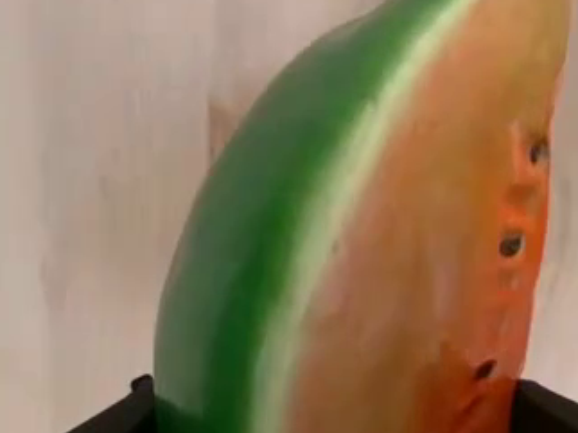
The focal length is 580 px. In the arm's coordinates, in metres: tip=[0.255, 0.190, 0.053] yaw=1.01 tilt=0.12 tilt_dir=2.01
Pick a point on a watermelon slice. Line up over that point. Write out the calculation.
Watermelon slice: pixel (349, 317)
Going straight down, the gripper lands at: (348, 401)
Gap right in the picture ≈ -0.006 m
Gap up in the picture ≈ 0.026 m
Picture right, in the arm's axes = (cos(yaw), sin(yaw)) = (cos(1.01), sin(1.01)) = (0.532, 0.847)
Picture up, in the arm's axes = (-sin(yaw), cos(yaw)) = (-0.847, 0.532)
Move = gap right × picture right + gap up × picture up = -0.006 × (0.532, 0.847) + 0.026 × (-0.847, 0.532) = (-0.025, 0.009) m
Target = tip + move = (0.255, 0.190) + (-0.025, 0.009) = (0.230, 0.199) m
Distance to move = √((-0.025)² + 0.009²) = 0.027 m
Lined up before the move (within 0.02 m)? 0.027 ≥ 0.02, so no
